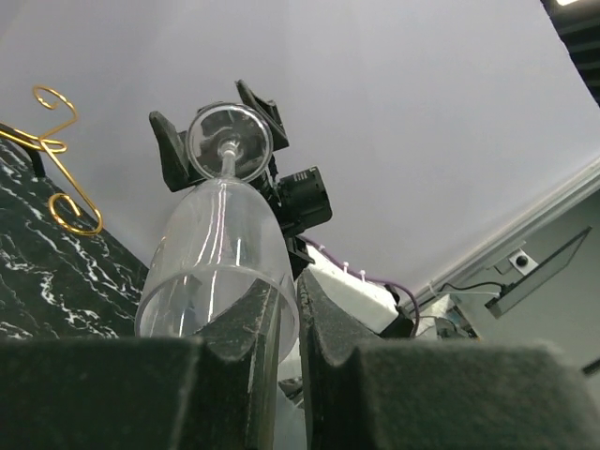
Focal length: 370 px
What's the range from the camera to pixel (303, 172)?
47 centimeters.
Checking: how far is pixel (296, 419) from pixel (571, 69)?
94 centimeters.
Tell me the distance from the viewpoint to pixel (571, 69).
70 centimeters.
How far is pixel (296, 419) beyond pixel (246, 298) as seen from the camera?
75 centimeters.
